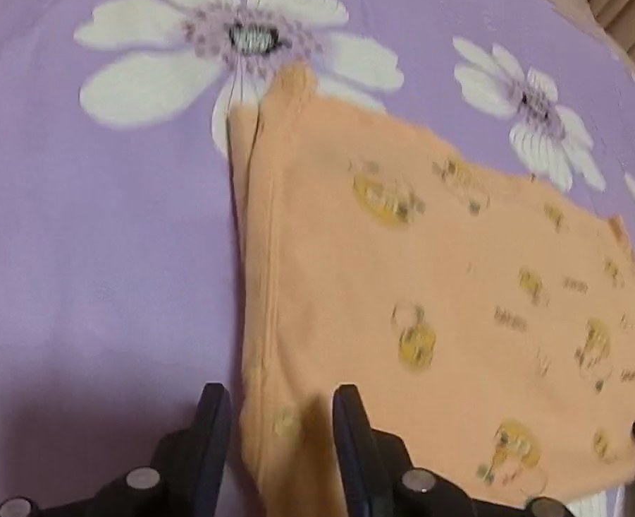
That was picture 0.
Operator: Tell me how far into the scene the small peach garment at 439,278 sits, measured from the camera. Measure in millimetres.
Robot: 196
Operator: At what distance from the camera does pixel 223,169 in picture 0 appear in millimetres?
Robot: 207
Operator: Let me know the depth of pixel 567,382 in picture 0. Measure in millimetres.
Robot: 214
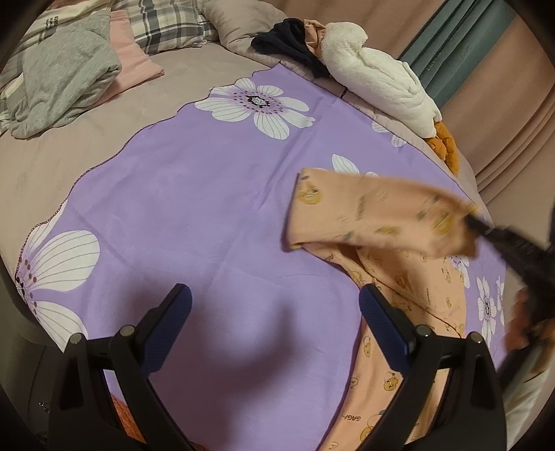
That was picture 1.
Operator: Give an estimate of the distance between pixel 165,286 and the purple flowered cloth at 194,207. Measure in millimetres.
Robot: 85
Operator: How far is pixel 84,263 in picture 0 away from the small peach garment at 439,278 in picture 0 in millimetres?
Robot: 155
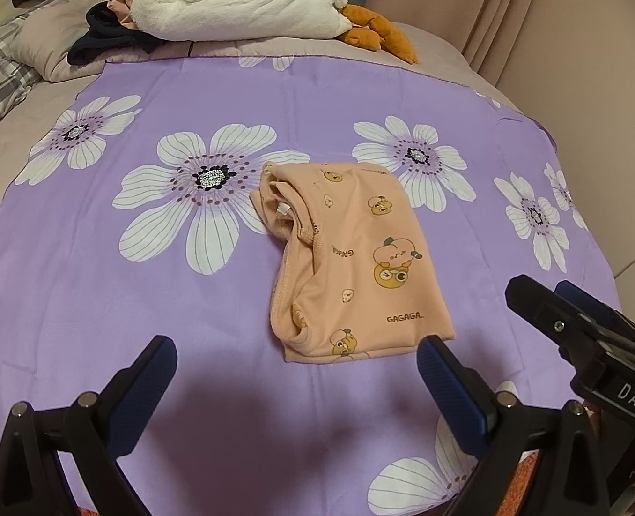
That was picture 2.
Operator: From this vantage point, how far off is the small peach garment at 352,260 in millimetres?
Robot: 270
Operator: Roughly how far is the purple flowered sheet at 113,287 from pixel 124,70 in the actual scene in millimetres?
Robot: 574
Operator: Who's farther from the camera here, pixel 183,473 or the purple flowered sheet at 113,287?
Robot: purple flowered sheet at 113,287
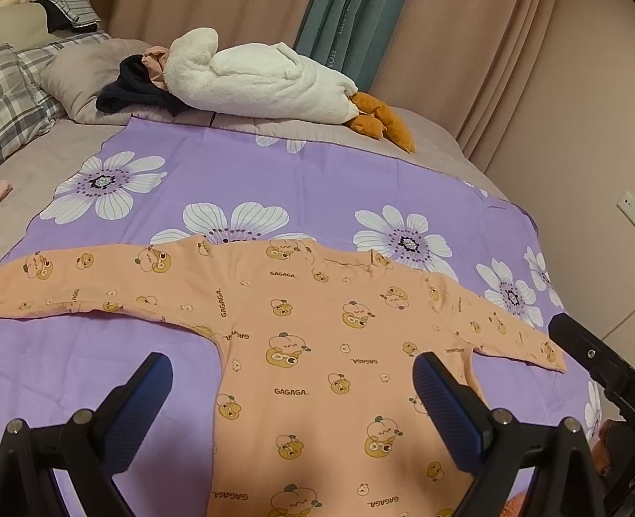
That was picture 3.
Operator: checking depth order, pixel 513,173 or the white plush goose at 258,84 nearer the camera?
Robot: white plush goose at 258,84
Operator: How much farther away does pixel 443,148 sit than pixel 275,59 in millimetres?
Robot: 521
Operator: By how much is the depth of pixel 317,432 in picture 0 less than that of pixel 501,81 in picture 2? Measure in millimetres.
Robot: 1063
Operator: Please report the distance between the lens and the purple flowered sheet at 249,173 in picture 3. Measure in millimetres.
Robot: 550
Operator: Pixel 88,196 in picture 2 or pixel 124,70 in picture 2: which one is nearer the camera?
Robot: pixel 88,196 in picture 2
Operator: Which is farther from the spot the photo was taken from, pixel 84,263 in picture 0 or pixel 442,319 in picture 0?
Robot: pixel 442,319 in picture 0
